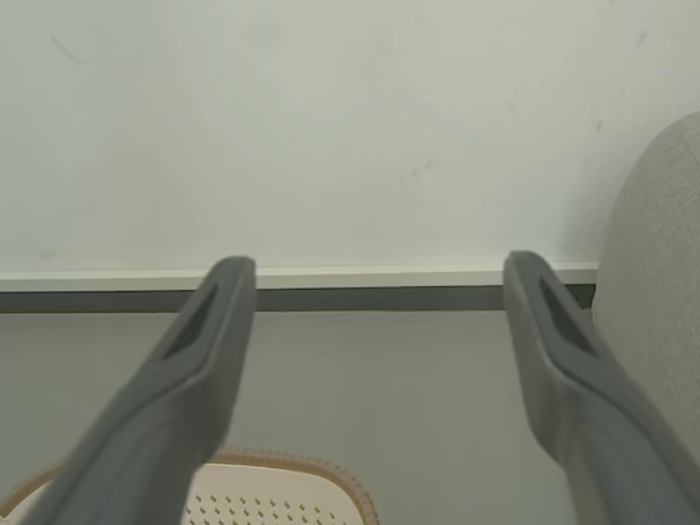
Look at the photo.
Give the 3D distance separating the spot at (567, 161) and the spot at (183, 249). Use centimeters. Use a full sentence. The distance separating the spot at (567, 161) and the spot at (183, 249) is roughly 47.1 cm.
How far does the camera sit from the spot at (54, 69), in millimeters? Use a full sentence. The spot at (54, 69) sits 679 mm from the camera.
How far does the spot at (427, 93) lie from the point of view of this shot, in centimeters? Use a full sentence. In camera coordinates, the spot at (427, 93) has a depth of 63.7 cm.
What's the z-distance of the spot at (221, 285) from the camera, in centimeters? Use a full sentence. Measured from the camera, the spot at (221, 285) is 11.5 cm away.
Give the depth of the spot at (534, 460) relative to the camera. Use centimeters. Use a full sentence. The spot at (534, 460) has a depth from the camera of 61.7 cm.
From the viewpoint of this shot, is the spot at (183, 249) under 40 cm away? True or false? False
